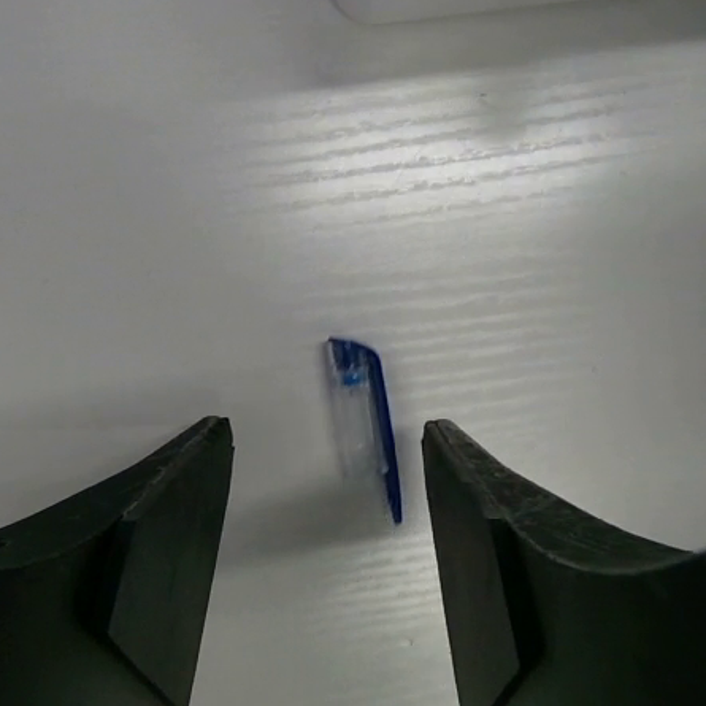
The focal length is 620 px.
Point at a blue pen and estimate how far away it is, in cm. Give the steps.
Position in the image: (364, 425)
Edges: (337, 434), (390, 427)
Size in the image = √((390 - 337)² + (434 - 427)²) = 53 px
Real size ≈ 1.4 cm
Distance from the camera = focal length × real size / size in the image = 620 × 1.4 / 53 = 16.4 cm
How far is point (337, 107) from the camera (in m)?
0.15
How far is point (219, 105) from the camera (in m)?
0.15
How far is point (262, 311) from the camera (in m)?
0.15
